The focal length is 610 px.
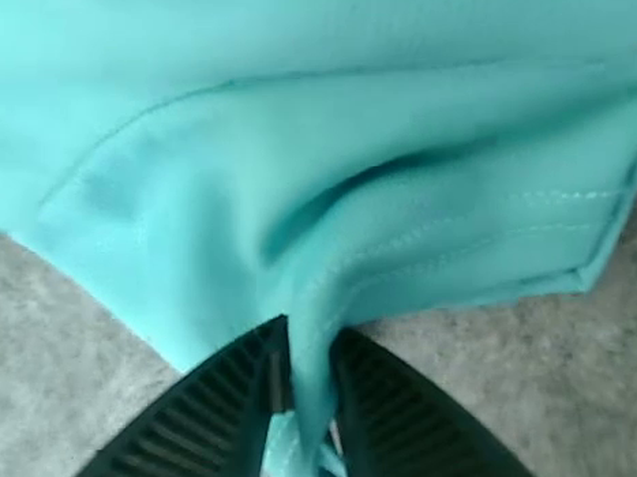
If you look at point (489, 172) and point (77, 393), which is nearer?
point (489, 172)

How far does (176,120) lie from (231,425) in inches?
2.47

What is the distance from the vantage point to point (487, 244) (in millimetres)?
123

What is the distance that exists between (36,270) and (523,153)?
0.367 ft

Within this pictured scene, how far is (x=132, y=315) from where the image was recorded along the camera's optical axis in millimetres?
142

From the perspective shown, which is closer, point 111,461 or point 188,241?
point 111,461

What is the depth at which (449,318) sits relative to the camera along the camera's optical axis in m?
0.139

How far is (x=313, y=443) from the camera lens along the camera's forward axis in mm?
127

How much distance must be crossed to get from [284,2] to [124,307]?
0.075 meters

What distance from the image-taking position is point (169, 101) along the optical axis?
0.415 feet

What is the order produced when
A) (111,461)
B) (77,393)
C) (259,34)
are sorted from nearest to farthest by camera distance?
1. (111,461)
2. (259,34)
3. (77,393)

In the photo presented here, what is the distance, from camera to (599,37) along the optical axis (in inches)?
4.30

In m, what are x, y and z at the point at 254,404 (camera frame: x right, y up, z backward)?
(-0.011, -0.028, -0.104)

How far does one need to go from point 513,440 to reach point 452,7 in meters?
0.099

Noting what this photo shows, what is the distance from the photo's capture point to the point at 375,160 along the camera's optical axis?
122mm

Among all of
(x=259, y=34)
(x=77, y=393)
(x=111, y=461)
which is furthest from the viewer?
(x=77, y=393)

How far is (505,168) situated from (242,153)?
0.053 metres

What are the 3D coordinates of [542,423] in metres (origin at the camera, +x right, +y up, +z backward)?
(0.053, -0.043, -0.144)

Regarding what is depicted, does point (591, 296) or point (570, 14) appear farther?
point (591, 296)

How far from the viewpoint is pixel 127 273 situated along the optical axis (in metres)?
0.138

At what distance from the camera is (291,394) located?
12.2cm

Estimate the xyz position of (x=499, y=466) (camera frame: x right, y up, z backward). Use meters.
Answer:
(0.026, -0.032, -0.086)
